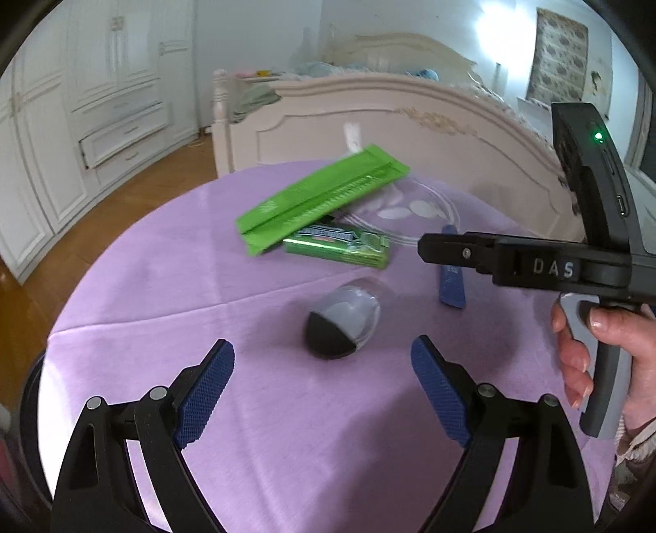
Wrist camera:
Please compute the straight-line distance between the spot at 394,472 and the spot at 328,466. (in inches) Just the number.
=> 1.4
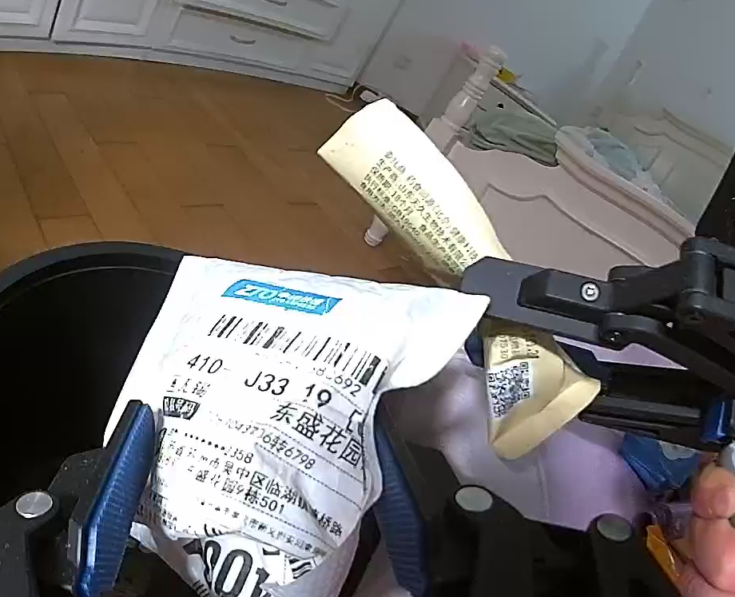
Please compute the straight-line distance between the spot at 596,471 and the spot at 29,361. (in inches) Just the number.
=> 14.9
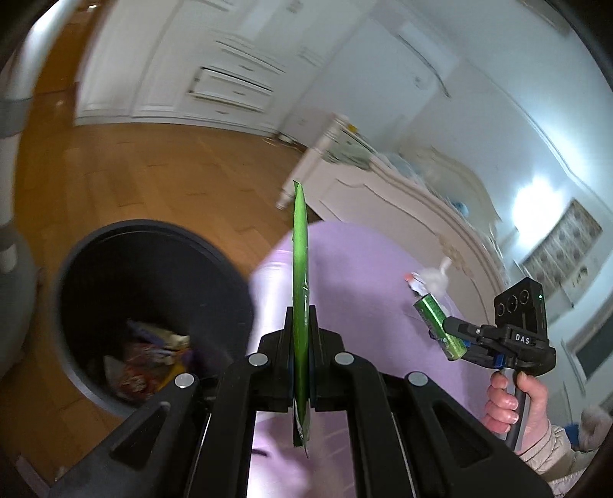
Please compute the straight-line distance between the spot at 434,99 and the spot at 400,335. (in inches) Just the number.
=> 136.0
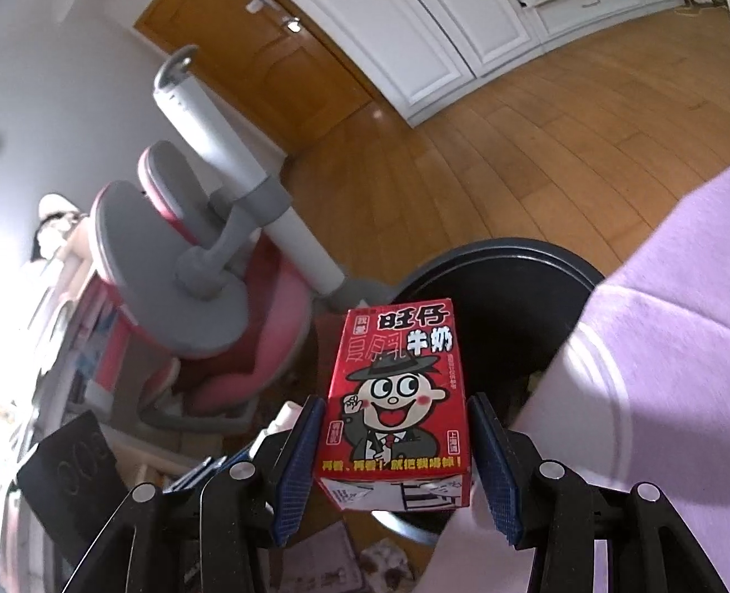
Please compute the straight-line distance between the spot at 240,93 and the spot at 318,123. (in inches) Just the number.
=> 30.0
